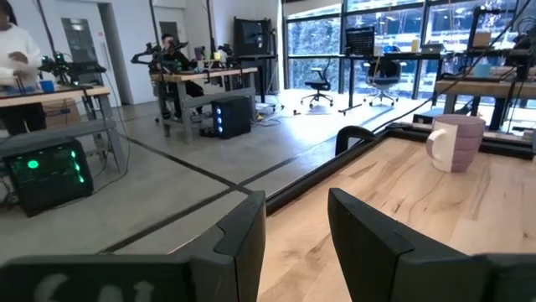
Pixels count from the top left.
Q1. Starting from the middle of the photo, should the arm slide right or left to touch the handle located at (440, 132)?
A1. right

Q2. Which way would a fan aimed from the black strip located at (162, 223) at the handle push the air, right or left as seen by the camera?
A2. right

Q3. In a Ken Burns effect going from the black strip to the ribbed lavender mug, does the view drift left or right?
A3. right

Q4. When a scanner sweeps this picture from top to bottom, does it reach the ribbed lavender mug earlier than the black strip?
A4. yes

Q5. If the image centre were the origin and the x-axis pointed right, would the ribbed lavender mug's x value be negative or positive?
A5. positive

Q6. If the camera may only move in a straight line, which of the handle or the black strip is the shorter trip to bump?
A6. the handle

